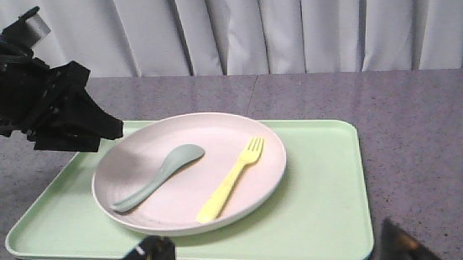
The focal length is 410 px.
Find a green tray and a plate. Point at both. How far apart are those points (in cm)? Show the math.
Green tray: pixel (312, 224), depth ≈ 43.3 cm
Plate: pixel (169, 213), depth ≈ 45.8 cm
Offset across the image ≈ 15.6 cm
Depth offset = 45.8 - 43.3 = 2.5 cm
Distance = sqrt(offset across the image^2 + depth offset^2) = sqrt(15.6^2 + 2.5^2) = 15.8 cm
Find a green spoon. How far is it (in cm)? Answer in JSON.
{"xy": [181, 155], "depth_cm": 52.4}
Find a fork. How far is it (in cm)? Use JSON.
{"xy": [250, 154], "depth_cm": 53.1}
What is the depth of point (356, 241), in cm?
40.7
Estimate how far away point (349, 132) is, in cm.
57.3
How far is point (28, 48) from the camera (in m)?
0.408
